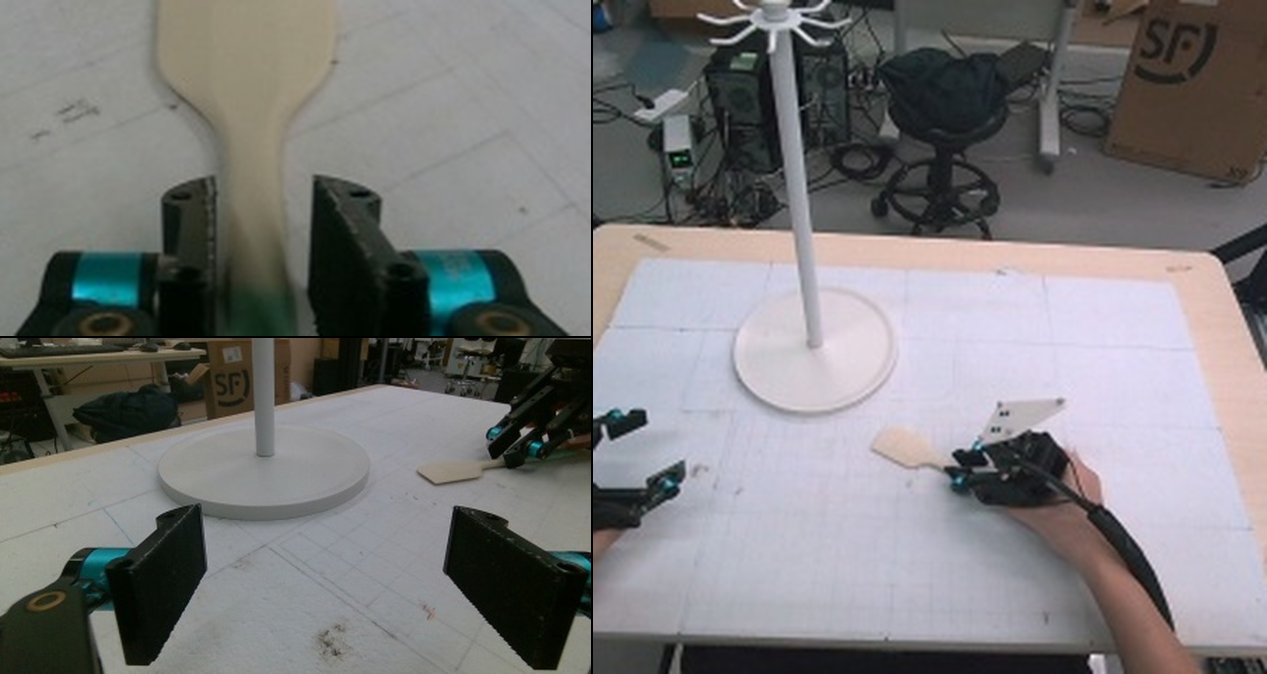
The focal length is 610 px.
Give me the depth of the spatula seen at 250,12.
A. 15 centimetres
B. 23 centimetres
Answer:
A.
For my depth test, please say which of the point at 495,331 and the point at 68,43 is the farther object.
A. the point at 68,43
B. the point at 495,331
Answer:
A.
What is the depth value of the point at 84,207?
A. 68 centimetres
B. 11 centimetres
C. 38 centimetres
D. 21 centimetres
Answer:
B.
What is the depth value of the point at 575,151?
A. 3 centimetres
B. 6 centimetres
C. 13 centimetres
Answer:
C.
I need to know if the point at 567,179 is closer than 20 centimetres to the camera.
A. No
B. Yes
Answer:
B.
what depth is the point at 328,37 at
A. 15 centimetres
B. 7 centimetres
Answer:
A.
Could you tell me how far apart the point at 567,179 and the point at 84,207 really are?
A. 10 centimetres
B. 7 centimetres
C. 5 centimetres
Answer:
A.
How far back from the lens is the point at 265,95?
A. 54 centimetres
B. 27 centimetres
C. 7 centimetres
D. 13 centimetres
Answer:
D.
